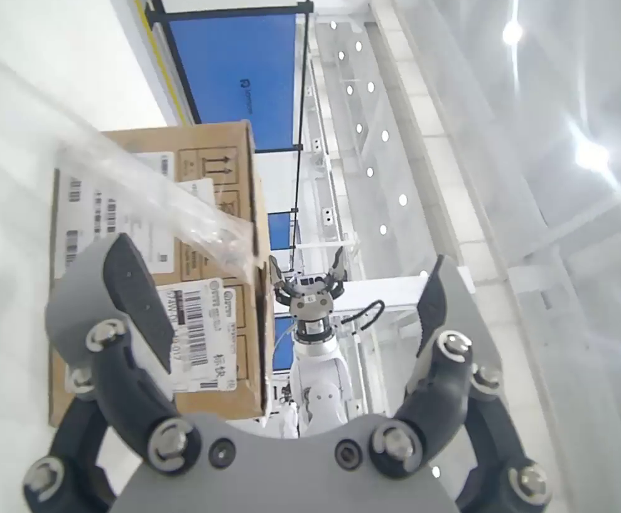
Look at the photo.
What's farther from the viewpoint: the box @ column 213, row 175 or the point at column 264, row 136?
point at column 264, row 136

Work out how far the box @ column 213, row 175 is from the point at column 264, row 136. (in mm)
3197

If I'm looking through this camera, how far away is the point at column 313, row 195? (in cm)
675.6

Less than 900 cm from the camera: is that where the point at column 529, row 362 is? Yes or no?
Yes

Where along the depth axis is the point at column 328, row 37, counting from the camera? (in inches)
287.4

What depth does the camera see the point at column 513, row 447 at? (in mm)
71

